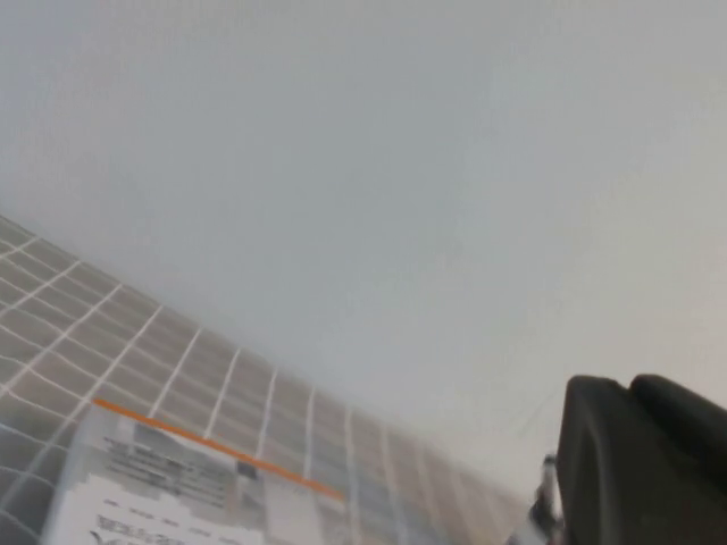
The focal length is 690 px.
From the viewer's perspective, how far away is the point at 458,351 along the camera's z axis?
0.790 m

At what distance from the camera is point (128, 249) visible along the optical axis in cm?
75.9

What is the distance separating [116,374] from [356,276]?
0.276m

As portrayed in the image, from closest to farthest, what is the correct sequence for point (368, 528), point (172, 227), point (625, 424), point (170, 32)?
point (625, 424) < point (368, 528) < point (170, 32) < point (172, 227)

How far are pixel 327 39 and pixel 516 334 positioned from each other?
14.86 inches

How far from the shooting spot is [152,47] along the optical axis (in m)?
0.679

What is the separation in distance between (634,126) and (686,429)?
25.76 inches

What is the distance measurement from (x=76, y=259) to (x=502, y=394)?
508 mm

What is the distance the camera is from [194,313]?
779 mm

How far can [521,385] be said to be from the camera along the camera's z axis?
2.646ft

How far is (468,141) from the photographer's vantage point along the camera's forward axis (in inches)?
27.22

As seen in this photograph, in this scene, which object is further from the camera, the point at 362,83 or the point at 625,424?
the point at 362,83

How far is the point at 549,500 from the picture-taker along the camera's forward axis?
1.936 ft

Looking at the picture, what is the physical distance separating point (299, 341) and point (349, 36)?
334mm

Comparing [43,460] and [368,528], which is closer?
[43,460]

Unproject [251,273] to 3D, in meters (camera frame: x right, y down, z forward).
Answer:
(-0.116, -0.010, 0.762)

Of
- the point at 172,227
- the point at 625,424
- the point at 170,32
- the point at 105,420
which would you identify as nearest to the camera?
the point at 625,424

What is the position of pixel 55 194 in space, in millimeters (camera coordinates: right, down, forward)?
(-321, -93, 740)

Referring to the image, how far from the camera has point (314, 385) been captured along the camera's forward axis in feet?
2.654

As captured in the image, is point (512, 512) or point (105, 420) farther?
point (512, 512)

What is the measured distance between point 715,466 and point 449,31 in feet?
2.060

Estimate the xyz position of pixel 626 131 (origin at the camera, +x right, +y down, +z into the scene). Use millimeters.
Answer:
(266, -148, 683)

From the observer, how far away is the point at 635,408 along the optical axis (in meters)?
0.099
